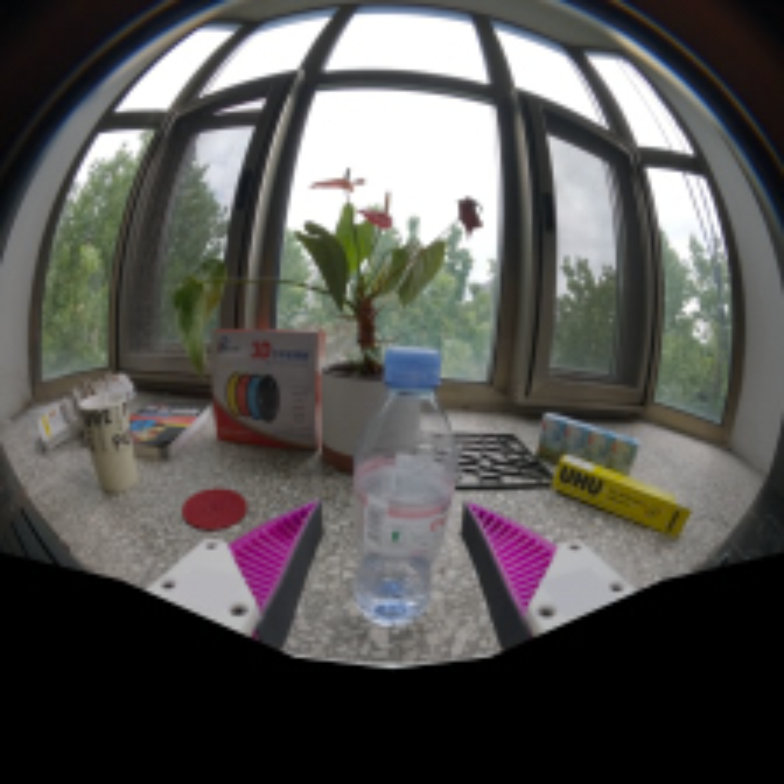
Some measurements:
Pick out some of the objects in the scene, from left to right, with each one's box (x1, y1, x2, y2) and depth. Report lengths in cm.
- book: [130, 402, 210, 458], 45.2 cm
- potted anthurium plant: [172, 172, 480, 469], 48.1 cm
- red round coaster: [182, 490, 245, 532], 31.0 cm
- 3D printer filament box: [214, 329, 326, 448], 49.6 cm
- white plant pot: [322, 368, 385, 472], 43.4 cm
- clear plastic water bottle: [354, 346, 458, 626], 15.8 cm
- black lattice trivet: [455, 434, 553, 490], 53.4 cm
- light blue tissue pack: [536, 413, 640, 476], 51.1 cm
- yellow UHU glue box: [553, 455, 690, 536], 32.8 cm

